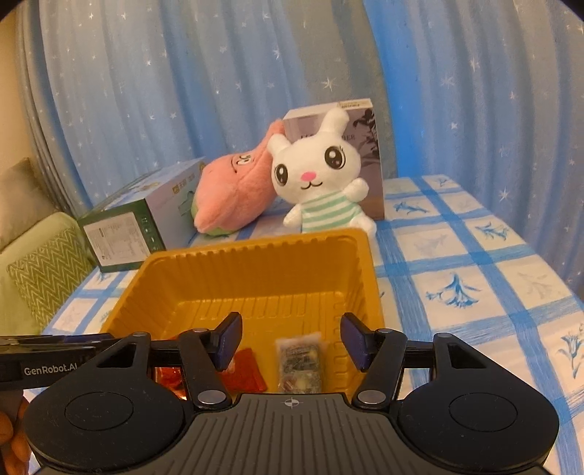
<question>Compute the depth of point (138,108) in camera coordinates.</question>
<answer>approximately 67.1 cm</answer>
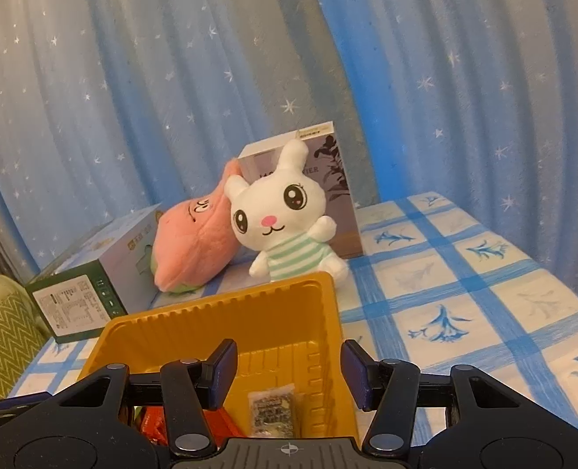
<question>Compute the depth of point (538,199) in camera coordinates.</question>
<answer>approximately 53.2 cm</answer>
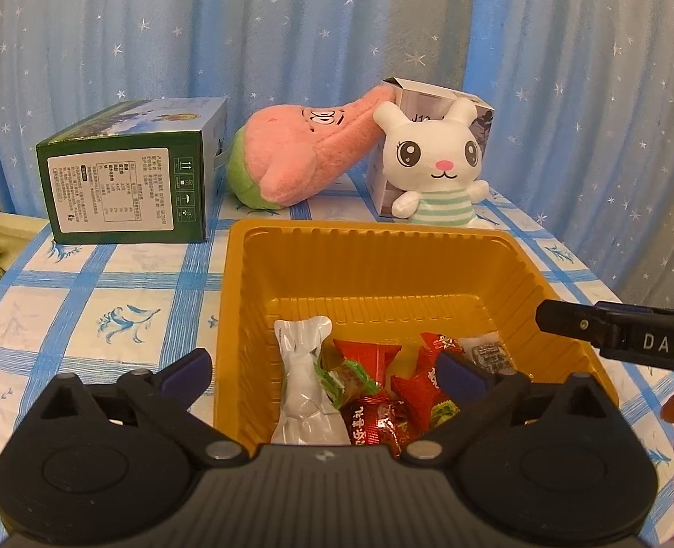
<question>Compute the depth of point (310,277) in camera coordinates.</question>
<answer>approximately 29.9 cm</answer>
